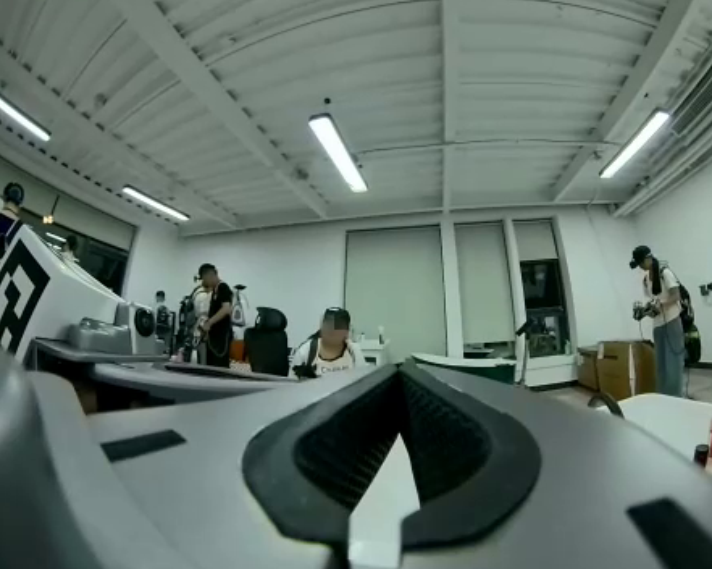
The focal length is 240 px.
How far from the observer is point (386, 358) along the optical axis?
11.443 ft

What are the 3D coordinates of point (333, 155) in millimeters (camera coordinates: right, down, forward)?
(-256, -1247, 2203)

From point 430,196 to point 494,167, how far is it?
1.088 m

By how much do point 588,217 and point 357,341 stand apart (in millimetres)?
4219

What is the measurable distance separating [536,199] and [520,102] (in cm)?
190.9

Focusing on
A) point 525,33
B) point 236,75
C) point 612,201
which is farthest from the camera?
point 612,201

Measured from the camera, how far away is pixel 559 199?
2781 mm

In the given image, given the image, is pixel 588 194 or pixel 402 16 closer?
pixel 402 16

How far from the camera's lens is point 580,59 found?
898mm

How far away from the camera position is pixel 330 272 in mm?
4082

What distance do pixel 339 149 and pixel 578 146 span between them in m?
2.821

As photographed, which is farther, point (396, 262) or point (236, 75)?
point (396, 262)

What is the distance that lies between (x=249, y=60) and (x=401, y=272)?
3252 mm

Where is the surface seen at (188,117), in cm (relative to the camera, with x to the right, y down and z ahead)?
(-188.6, -167.3, 204.4)

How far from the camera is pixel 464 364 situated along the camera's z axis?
265.8 cm

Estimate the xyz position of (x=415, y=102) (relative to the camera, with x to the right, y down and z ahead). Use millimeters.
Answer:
(491, -1627, 1768)

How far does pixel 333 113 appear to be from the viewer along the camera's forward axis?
2012 mm

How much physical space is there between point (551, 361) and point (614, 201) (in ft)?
9.245

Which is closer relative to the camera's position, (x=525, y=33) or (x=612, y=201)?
(x=525, y=33)

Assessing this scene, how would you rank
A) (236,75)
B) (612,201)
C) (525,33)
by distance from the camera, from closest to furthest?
1. (525,33)
2. (236,75)
3. (612,201)

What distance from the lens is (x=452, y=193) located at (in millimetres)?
3323

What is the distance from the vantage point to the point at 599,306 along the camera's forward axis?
8.431ft

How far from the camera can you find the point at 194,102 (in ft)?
6.063
